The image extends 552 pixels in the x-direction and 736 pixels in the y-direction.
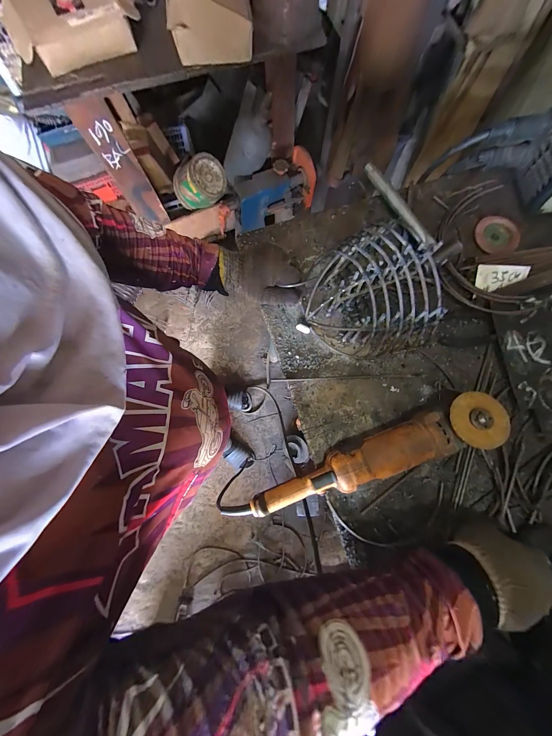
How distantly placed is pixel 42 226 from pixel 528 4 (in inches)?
45.18

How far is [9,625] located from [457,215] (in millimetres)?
766

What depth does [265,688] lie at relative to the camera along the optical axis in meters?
0.170

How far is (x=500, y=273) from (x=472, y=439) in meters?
0.332

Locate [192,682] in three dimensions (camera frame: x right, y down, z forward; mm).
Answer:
(-52, 195, 154)

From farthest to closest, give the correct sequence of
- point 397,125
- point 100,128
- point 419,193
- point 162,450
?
1. point 397,125
2. point 100,128
3. point 419,193
4. point 162,450

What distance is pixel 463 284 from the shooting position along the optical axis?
47.3 cm

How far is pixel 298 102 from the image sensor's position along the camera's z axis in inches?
44.06

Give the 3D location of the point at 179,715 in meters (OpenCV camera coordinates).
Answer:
(-0.055, 0.198, 0.142)

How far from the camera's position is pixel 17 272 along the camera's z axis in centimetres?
16.5

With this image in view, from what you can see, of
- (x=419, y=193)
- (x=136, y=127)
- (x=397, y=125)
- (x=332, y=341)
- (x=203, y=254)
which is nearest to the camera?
(x=203, y=254)

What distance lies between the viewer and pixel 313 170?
110.9 cm

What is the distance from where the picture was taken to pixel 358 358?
17.80 inches

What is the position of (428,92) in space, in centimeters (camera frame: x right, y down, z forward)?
(60.9, -109.9, 99.2)

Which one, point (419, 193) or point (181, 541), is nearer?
point (419, 193)

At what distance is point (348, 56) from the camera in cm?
80.5

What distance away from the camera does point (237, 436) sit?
128.7cm

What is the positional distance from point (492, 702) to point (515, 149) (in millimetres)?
838

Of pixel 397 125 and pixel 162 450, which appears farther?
pixel 397 125

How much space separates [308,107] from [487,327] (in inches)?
57.29

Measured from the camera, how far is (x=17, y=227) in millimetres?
175

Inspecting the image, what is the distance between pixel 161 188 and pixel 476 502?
171.3 centimetres

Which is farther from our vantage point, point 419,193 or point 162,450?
point 419,193
